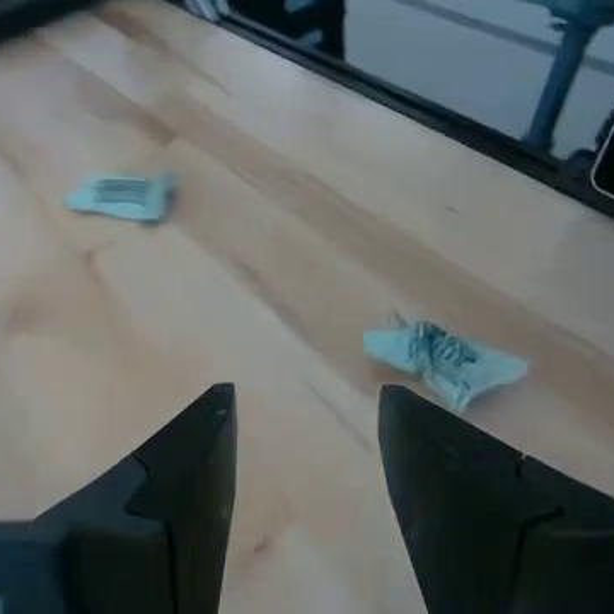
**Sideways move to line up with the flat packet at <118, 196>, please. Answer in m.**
0.081 m to the left

